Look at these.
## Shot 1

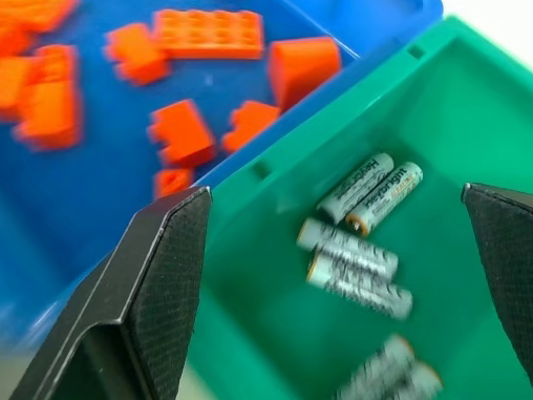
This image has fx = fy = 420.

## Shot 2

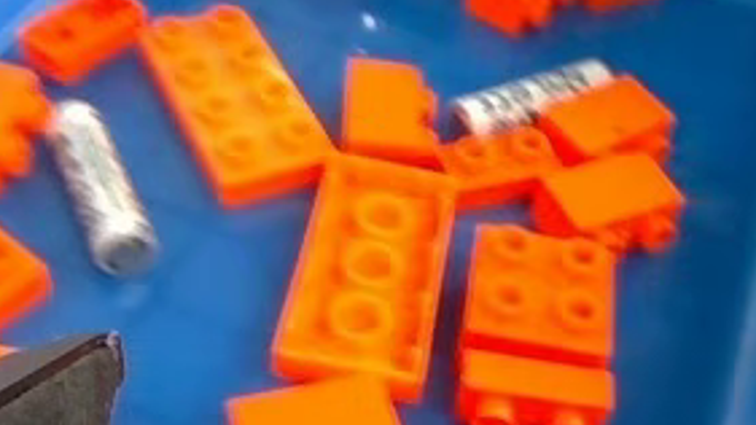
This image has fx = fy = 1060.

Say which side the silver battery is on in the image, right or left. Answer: left
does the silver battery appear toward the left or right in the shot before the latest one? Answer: right
